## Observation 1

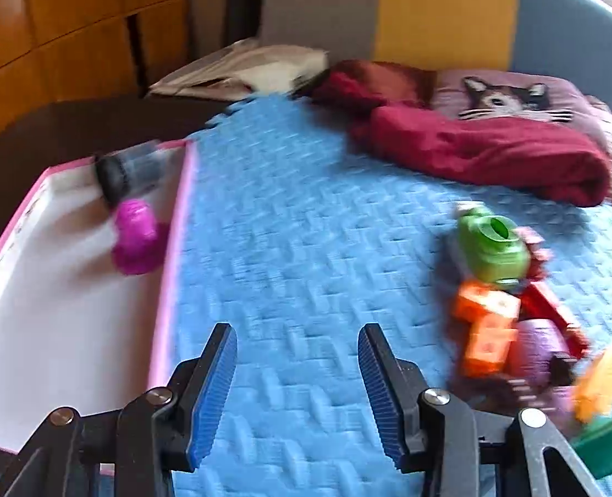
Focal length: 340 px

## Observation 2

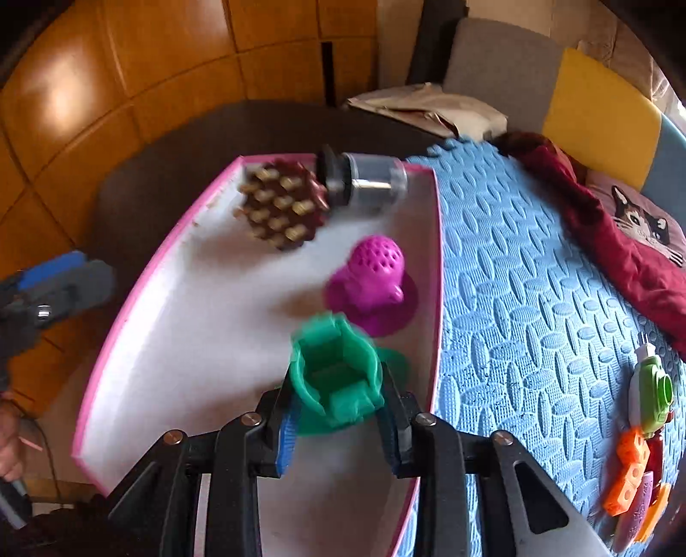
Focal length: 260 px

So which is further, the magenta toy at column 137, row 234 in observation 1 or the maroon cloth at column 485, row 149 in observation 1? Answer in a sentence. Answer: Comparing the magenta toy at column 137, row 234 in observation 1 with the maroon cloth at column 485, row 149 in observation 1, the object at greater depth is the maroon cloth.
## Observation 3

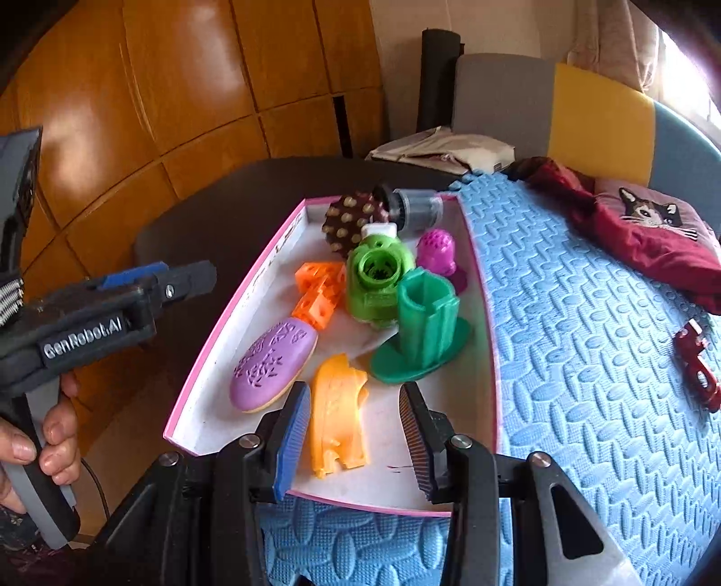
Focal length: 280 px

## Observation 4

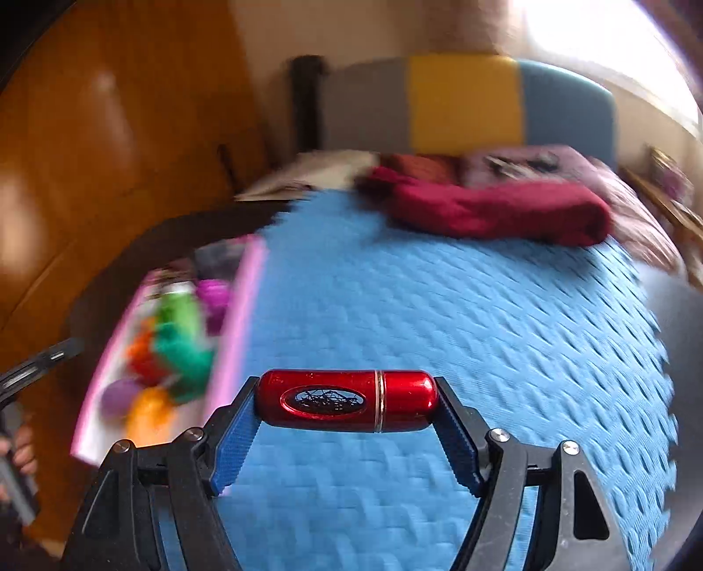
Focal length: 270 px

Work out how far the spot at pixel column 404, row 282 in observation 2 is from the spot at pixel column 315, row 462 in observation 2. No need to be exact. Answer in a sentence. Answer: Between the spot at pixel column 404, row 282 in observation 2 and the spot at pixel column 315, row 462 in observation 2, the distance is 12 centimeters.
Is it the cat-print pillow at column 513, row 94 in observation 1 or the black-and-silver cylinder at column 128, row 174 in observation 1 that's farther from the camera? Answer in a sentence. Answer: In terms of distance to the camera, between the cat-print pillow at column 513, row 94 in observation 1 and the black-and-silver cylinder at column 128, row 174 in observation 1 the larger belongs to the cat-print pillow.
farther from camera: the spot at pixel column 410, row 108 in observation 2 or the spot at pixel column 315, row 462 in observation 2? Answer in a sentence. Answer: Comparing the spot at pixel column 410, row 108 in observation 2 with the spot at pixel column 315, row 462 in observation 2, the object at greater depth is the spot at pixel column 410, row 108 in observation 2.
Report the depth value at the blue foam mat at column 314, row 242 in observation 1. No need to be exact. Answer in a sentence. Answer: The depth of the blue foam mat at column 314, row 242 in observation 1 is 26 centimeters.
